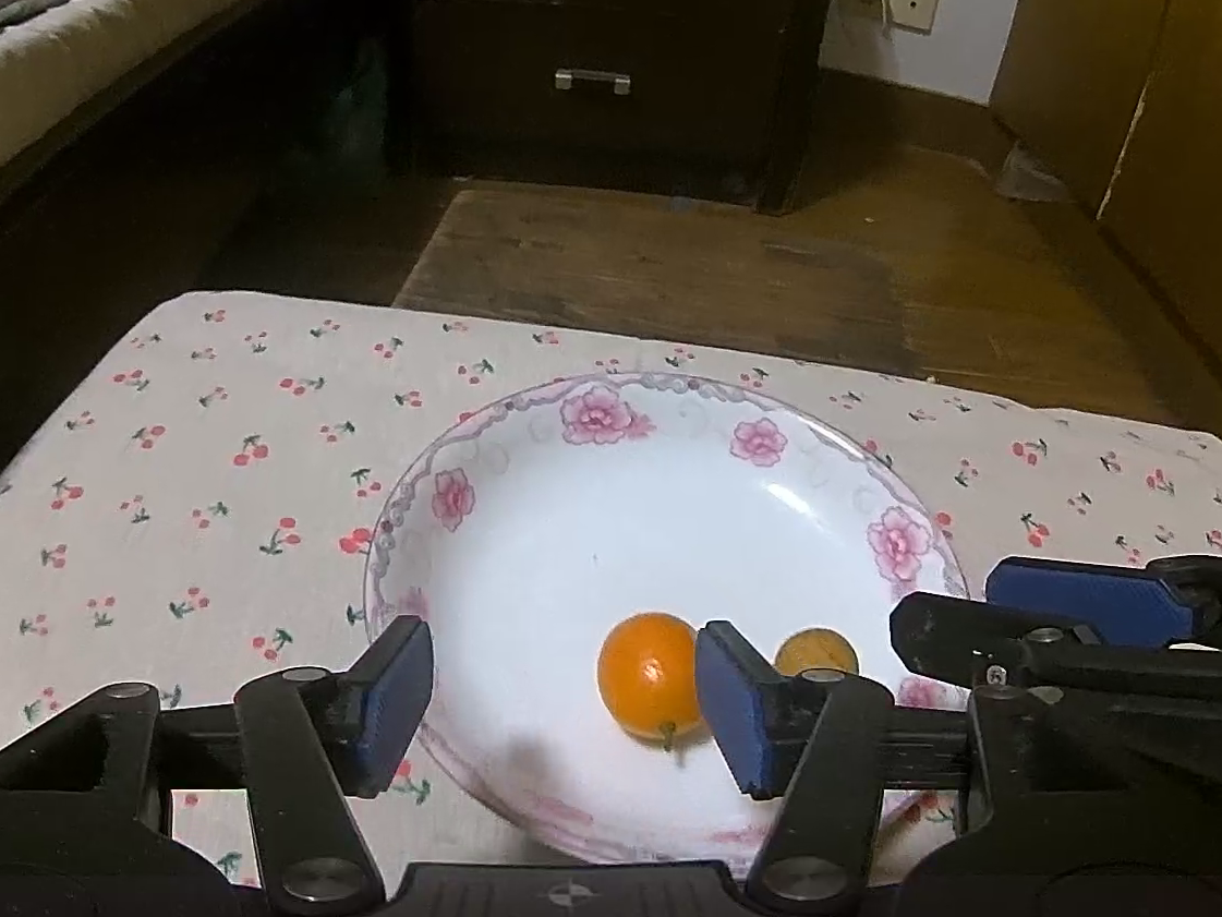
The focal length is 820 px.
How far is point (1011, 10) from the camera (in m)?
1.125
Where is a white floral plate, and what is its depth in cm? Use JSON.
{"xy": [580, 505], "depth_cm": 28.5}
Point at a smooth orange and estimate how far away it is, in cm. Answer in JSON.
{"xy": [646, 682], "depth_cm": 20.8}
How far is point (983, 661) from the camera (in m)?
0.146
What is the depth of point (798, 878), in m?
0.061
